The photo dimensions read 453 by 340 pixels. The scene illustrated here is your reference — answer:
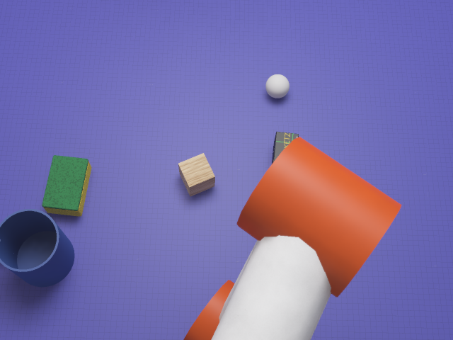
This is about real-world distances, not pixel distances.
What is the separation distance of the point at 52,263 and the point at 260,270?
436 mm

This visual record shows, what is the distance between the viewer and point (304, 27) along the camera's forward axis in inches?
43.82

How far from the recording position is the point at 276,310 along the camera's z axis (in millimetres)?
502

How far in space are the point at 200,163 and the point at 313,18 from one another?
0.36 meters

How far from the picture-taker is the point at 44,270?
2.810 ft

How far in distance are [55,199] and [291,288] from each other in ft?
1.79

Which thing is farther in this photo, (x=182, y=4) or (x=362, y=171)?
(x=182, y=4)

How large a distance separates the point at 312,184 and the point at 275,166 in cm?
3.4

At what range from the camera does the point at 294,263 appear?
509 millimetres

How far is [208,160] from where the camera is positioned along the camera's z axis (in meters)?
1.01

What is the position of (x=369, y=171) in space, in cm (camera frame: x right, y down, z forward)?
(23.2, 0.2, 101.3)

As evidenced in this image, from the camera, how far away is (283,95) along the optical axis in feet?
3.41

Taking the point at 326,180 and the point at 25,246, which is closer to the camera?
the point at 326,180

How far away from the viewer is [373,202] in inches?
20.29

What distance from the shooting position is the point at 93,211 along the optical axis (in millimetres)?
978

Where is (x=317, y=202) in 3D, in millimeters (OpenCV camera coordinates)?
(74, 27, 508)

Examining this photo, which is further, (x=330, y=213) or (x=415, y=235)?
(x=415, y=235)

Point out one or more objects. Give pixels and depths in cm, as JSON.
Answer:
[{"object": "block", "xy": [197, 174], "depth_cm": 95.8}, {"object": "sponge", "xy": [66, 185], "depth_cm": 95.6}]
